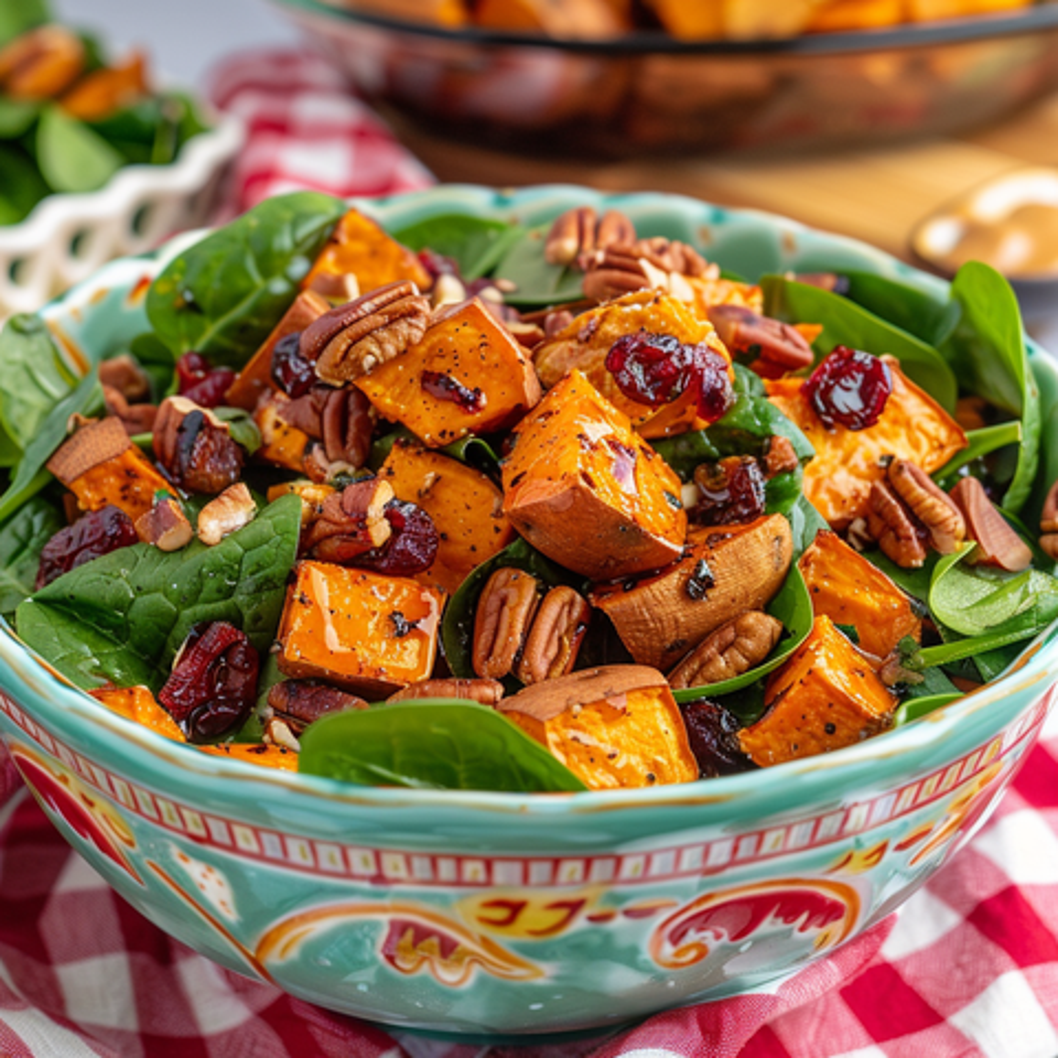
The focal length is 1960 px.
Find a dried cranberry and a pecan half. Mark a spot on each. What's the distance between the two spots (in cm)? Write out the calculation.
Dried cranberry: pixel (212, 682), depth ≈ 34.6 cm
Pecan half: pixel (366, 331), depth ≈ 36.7 cm
Offset in the image plane ≈ 6.9 cm
Depth offset = 36.7 − 34.6 = 2.1 cm
Distance = √(offset in the image plane² + depth offset²) = √(6.9² + 2.1²) = 7.2 cm
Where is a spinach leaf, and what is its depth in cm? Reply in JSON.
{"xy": [433, 750], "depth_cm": 31.3}
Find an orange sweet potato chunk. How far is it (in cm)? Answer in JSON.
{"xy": [591, 488], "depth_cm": 33.4}
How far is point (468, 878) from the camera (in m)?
0.300
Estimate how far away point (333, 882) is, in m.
0.306
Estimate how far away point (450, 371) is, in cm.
36.4
